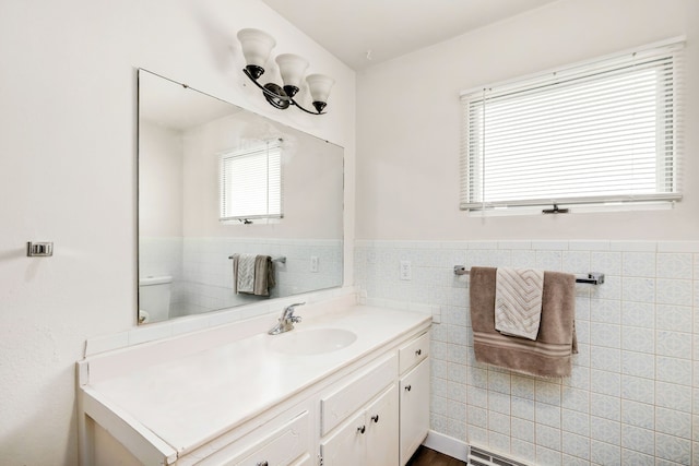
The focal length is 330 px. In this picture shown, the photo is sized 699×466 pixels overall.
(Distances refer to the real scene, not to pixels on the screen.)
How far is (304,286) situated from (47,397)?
3.67ft

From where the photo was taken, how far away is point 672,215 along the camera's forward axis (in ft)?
4.54

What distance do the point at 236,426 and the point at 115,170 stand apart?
911 mm

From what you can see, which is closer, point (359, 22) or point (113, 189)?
point (113, 189)

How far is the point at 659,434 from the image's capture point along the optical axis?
1409 mm

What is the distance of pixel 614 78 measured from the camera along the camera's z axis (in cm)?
151

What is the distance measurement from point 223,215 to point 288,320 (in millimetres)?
594

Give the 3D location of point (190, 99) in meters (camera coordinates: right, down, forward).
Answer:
(-0.64, -0.54, 1.34)

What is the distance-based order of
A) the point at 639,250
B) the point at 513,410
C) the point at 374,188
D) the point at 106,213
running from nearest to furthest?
1. the point at 106,213
2. the point at 639,250
3. the point at 513,410
4. the point at 374,188

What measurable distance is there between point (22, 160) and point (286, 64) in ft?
3.54

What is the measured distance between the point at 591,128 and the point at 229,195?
171 cm

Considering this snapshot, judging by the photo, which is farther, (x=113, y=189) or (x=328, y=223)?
(x=328, y=223)

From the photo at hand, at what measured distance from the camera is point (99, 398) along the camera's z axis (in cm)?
94

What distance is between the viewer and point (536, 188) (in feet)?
5.49

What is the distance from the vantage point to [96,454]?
102cm

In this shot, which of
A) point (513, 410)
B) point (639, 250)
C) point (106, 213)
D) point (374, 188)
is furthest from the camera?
point (374, 188)

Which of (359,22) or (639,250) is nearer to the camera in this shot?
(639,250)

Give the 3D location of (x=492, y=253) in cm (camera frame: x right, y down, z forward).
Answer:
(77, 11, 178)

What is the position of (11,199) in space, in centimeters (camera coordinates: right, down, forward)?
(-94, -9, 92)

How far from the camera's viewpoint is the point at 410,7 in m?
1.65

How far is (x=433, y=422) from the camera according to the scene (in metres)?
1.95

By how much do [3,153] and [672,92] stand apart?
2.40 metres

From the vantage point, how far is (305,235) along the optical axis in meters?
1.93
